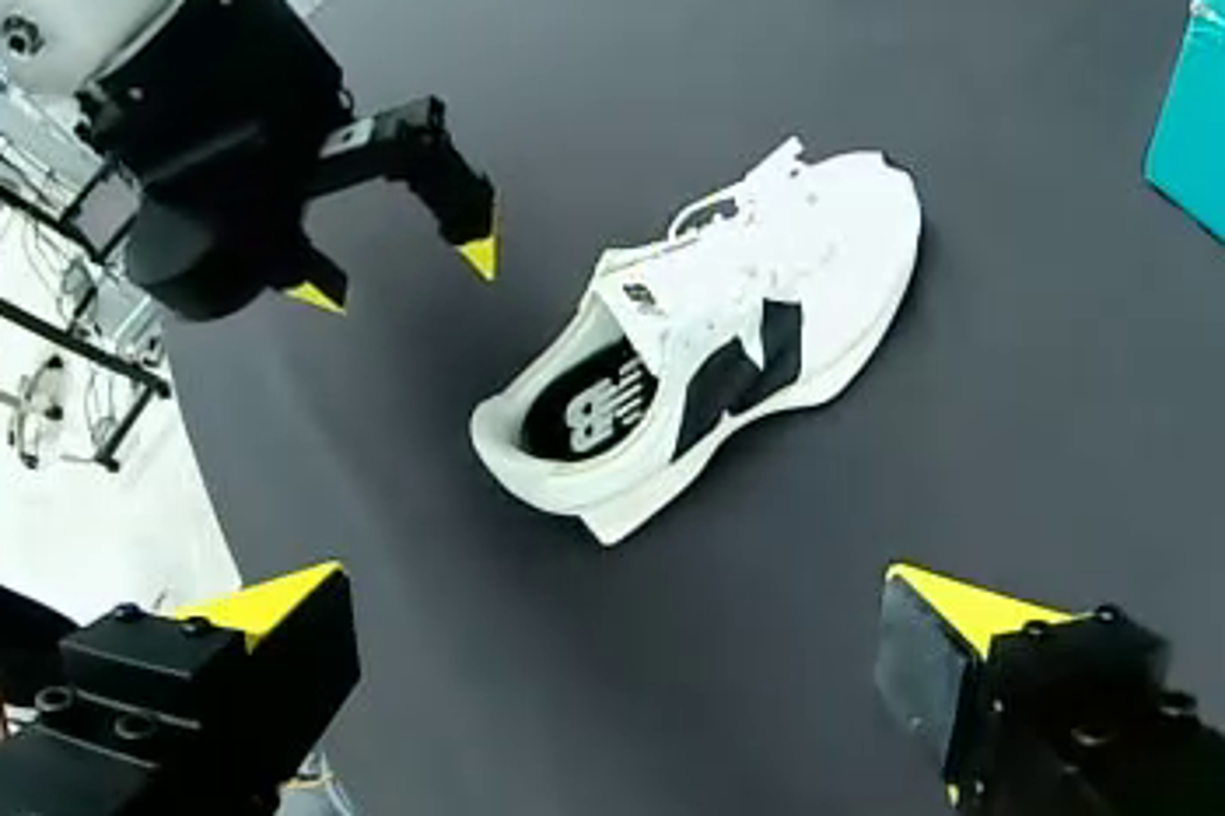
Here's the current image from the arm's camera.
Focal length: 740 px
For a two-finger grasp, how wide is the white shoe at (750, 316)? [centimetres] Answer: roughly 11.0 centimetres
